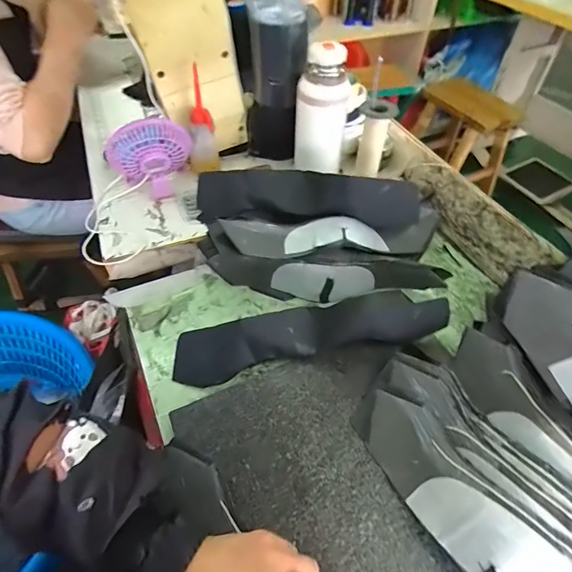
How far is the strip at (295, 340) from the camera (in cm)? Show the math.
Endpoints: (173, 363), (448, 305)
Real span ≈ 33.3 cm
Span in pixels = √((448 − 173)² + (363 − 305)²) = 281 px
Focal length ≈ 380 px
Distance = focal length × real span ÷ span in pixels = 380 × 33.3 ÷ 281 = 45.0 cm
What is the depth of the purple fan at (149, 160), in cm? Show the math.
Endpoints: (115, 130), (181, 170)
Real span ≈ 12.3 cm
Span in pixels = √((181 − 115)² + (170 − 130)²) = 77 px
Distance = focal length × real span ÷ span in pixels = 380 × 12.3 ÷ 77 = 60.7 cm
